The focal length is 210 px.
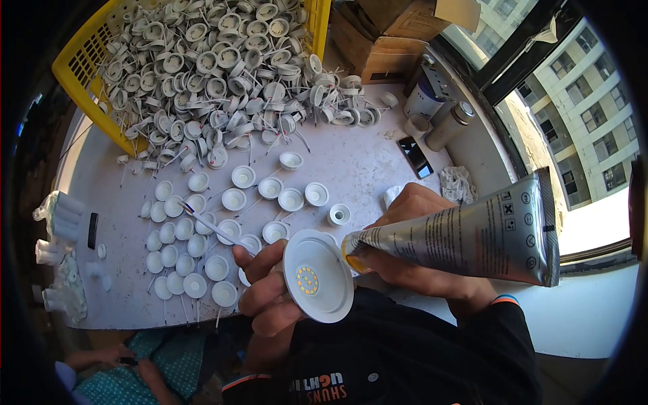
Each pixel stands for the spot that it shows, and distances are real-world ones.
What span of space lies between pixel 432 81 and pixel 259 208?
2.352 ft

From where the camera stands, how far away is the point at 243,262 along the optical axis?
0.15m

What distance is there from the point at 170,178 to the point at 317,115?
56.8 centimetres

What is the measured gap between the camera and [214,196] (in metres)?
0.58

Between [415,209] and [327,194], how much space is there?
0.49m

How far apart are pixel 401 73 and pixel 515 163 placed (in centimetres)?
60.7

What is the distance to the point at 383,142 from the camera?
700 mm

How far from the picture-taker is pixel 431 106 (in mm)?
640

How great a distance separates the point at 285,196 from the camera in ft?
1.87

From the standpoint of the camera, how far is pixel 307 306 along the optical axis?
116 mm

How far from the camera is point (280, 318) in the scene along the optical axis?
11.3cm

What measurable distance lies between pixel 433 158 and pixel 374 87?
407mm

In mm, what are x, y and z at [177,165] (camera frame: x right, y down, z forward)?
(-536, -145, 578)

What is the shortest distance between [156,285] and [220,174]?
42.7 centimetres

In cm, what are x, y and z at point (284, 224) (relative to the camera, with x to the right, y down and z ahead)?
(-12.8, 5.0, 57.8)

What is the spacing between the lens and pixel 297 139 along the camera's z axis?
2.143 ft

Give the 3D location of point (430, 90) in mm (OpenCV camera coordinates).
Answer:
(343, -394, 562)

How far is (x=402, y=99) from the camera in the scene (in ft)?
2.54
